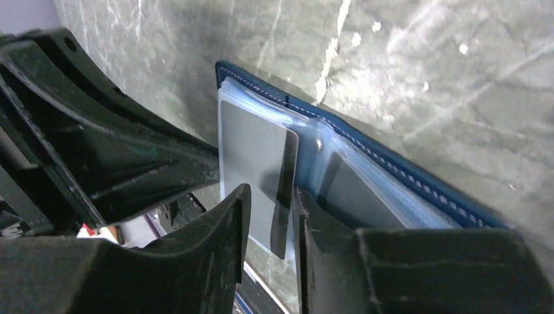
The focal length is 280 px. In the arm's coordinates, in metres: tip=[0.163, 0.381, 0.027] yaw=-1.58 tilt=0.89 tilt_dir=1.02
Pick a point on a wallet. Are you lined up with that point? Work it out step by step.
Wallet: pixel (291, 146)
Where the gripper would land if lowered vertically: (281, 186)
Gap right in the picture: about 0.006 m
Gap up in the picture: about 0.024 m
Picture right, in the arm's axes = (cos(yaw), sin(yaw)) = (cos(-1.58), sin(-1.58)) = (-0.009, -1.000)
Picture up, in the arm's axes = (-sin(yaw), cos(yaw)) = (1.000, -0.009)
Move = gap right * picture right + gap up * picture up = 0.006 * (-0.009, -1.000) + 0.024 * (1.000, -0.009) = (0.024, -0.006) m
Target = tip + move = (0.163, 0.381) + (0.024, -0.006) = (0.187, 0.375) m
Length of the move = sqrt(0.024^2 + (-0.006)^2) = 0.025 m
Lined up (within 0.02 m)? 0.025 >= 0.02, so no
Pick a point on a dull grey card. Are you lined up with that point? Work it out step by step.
Dull grey card: pixel (259, 144)
Where the gripper would land if lowered vertically: (281, 186)
Gap right in the picture: about -0.016 m
Gap up in the picture: about 0.020 m
Picture right, in the arm's axes = (cos(yaw), sin(yaw)) = (cos(-1.58), sin(-1.58)) = (-0.009, -1.000)
Picture up, in the arm's axes = (-sin(yaw), cos(yaw)) = (1.000, -0.009)
Move = gap right * picture right + gap up * picture up = -0.016 * (-0.009, -1.000) + 0.020 * (1.000, -0.009) = (0.020, 0.016) m
Target = tip + move = (0.163, 0.381) + (0.020, 0.016) = (0.183, 0.397) m
Length of the move = sqrt(0.020^2 + 0.016^2) = 0.026 m
Lined up (within 0.02 m)? 0.026 >= 0.02, so no
